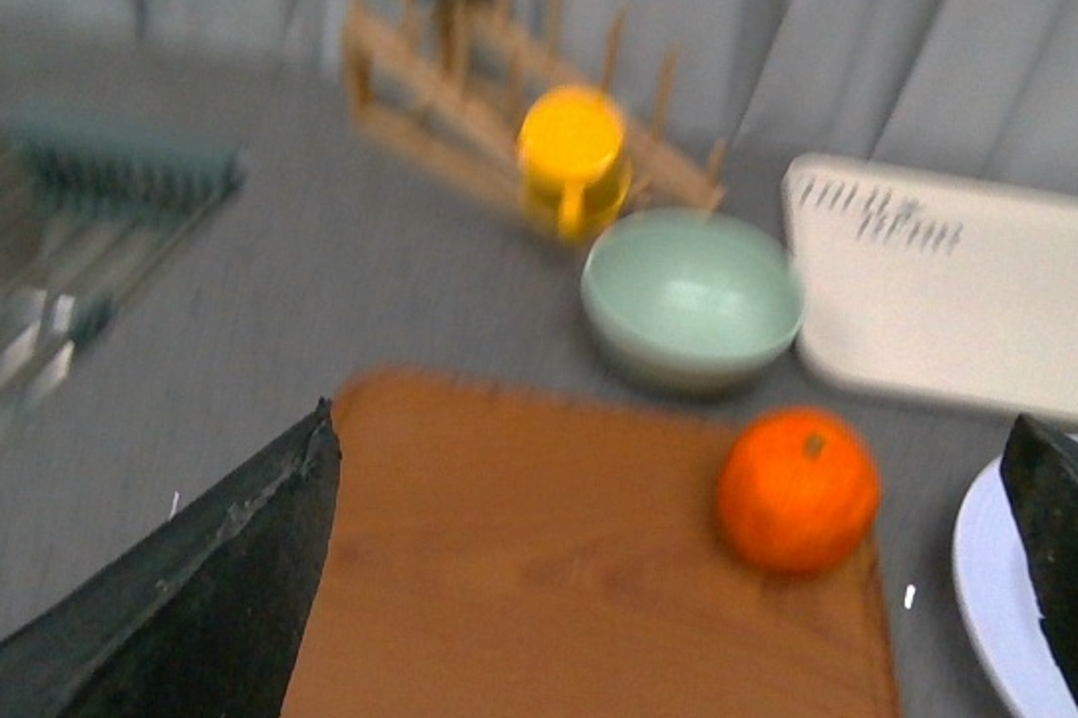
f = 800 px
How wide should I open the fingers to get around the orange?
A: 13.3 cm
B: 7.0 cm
B
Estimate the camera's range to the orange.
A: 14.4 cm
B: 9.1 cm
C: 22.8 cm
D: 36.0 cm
D
